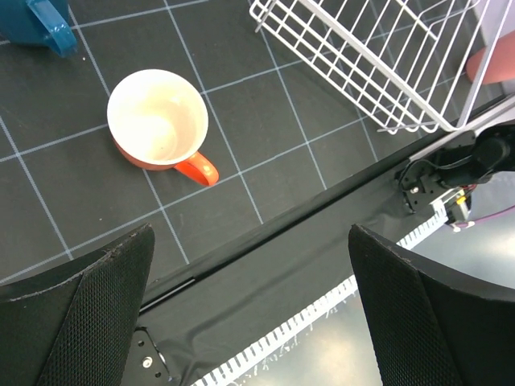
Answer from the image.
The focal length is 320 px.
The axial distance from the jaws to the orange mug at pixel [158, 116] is 21.1 centimeters.
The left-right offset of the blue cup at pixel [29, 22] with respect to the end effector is 18.6 centimeters to the left.
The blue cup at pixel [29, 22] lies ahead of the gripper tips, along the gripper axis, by 19.8 centimeters.
